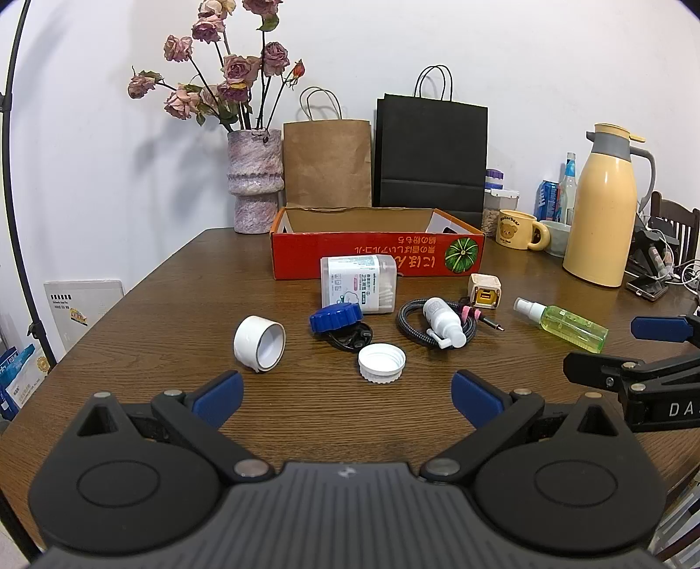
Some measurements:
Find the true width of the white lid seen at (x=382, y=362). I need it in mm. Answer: 42 millimeters
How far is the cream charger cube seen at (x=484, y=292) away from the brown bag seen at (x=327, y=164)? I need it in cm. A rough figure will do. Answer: 50 centimeters
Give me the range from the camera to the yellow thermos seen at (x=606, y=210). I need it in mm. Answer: 449 millimeters
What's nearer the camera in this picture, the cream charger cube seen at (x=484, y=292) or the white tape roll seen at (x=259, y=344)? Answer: the white tape roll
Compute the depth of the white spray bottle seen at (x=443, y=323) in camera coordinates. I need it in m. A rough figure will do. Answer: 0.30 meters
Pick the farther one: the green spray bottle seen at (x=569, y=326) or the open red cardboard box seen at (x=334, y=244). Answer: the open red cardboard box
